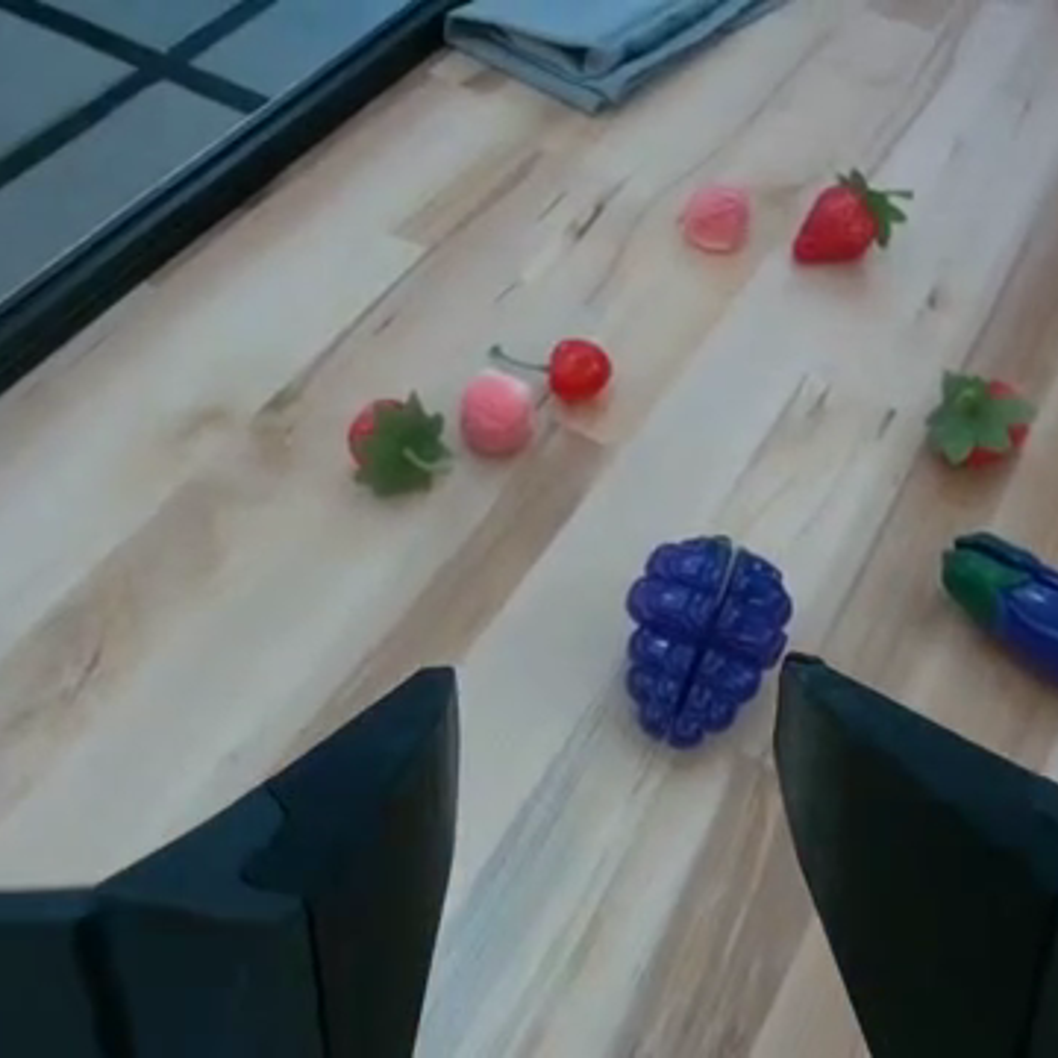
* **the roundish dark purple fruit width (real):** 4.6cm
* **the roundish dark purple fruit near <706, 601> distance from the strawberry near <850, 218>:** 22.0cm
* **the roundish dark purple fruit range from camera:** 28.0cm
* **estimated depth of the strawberry near <850, 218>:** 40.8cm
